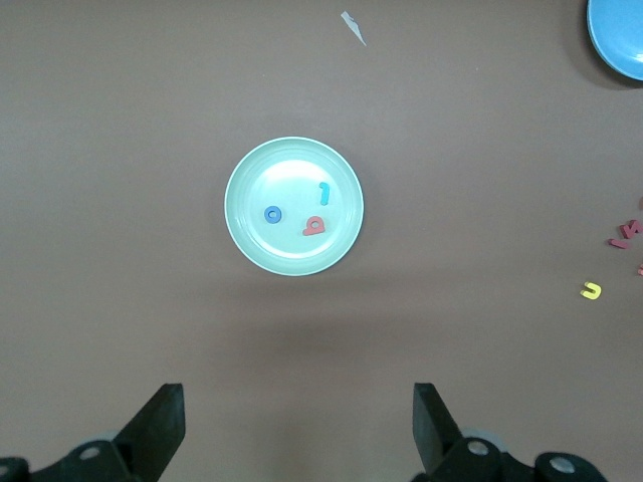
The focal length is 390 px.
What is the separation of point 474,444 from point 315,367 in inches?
20.87

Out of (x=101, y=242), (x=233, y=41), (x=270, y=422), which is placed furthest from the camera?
(x=270, y=422)

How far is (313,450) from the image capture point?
2.082 feet

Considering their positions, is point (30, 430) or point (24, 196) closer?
point (24, 196)

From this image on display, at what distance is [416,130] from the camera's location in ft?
1.845

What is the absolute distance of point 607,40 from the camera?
530 mm

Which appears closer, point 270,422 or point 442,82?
point 442,82

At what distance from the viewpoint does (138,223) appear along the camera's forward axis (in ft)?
1.921

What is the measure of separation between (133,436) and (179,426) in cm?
3.4

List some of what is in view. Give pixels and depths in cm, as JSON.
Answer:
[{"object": "green plate", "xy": [286, 171], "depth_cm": 56.7}]

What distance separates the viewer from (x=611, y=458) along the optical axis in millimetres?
631

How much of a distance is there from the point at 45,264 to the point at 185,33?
407mm

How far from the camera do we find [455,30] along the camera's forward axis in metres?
0.543

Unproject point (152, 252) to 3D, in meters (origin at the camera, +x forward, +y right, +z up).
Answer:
(0.591, -0.263, -0.011)

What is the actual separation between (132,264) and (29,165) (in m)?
0.208

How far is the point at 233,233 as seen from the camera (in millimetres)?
561

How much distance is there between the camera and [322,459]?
0.637 meters

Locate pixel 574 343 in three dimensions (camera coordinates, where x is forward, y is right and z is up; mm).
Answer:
(605, 391, -155)
